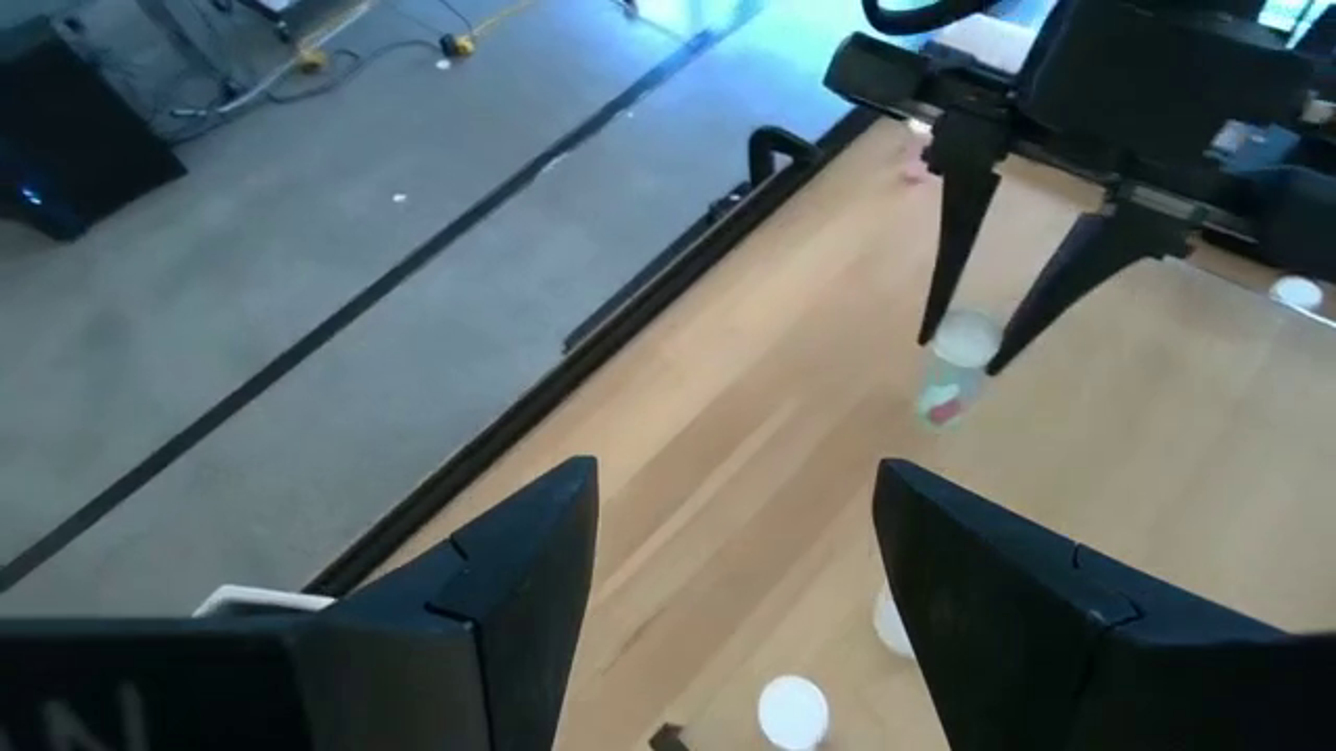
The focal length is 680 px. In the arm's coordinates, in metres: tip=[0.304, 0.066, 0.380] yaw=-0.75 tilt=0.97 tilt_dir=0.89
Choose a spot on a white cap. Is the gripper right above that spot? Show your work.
White cap: at (790, 710)
Where the gripper would land: (746, 706)
Error right in the image ~ 0.016 m
Error up in the image ~ -0.001 m
Image right, in the arm's axes = (cos(yaw), sin(yaw)) = (cos(-0.75), sin(-0.75)) = (0.732, -0.682)
Image up, in the arm's axes = (-sin(yaw), cos(yaw)) = (0.682, 0.732)
Move = error right * image right + error up * image up = 0.016 * (0.732, -0.682) + (-0.001) * (0.682, 0.732) = (0.011, -0.012) m
Goal = tip + move = (0.304, 0.066) + (0.011, -0.012) = (0.315, 0.054) m
Distance to move = sqrt(0.011**2 + (-0.012)**2) = 0.016 m
Lined up (within 0.02 m)? 0.016 < 0.02, so yes
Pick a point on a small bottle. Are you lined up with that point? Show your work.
Small bottle: at (967, 341)
Where the gripper would land: (746, 706)
Error right in the image ~ 0.095 m
Error up in the image ~ 0.120 m
Image right, in the arm's axes = (cos(yaw), sin(yaw)) = (cos(-0.75), sin(-0.75)) = (0.732, -0.682)
Image up, in the arm's axes = (-sin(yaw), cos(yaw)) = (0.682, 0.732)
Move = error right * image right + error up * image up = 0.095 * (0.732, -0.682) + 0.120 * (0.682, 0.732) = (0.151, 0.023) m
Goal = tip + move = (0.304, 0.066) + (0.151, 0.023) = (0.455, 0.089) m
Distance to move = sqrt(0.151**2 + 0.023**2) = 0.153 m
Lined up (within 0.02 m)? 0.153 >= 0.02, so no
